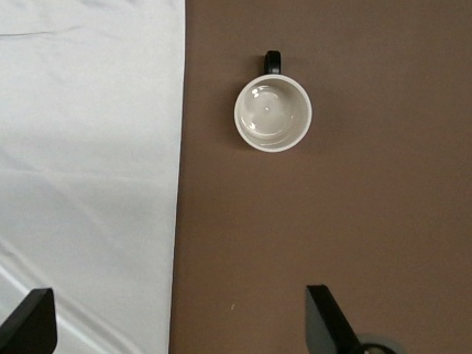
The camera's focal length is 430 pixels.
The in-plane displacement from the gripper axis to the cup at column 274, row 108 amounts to 0.104 m to the right and 0.051 m up.
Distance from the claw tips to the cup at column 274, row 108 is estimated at 0.447 m.
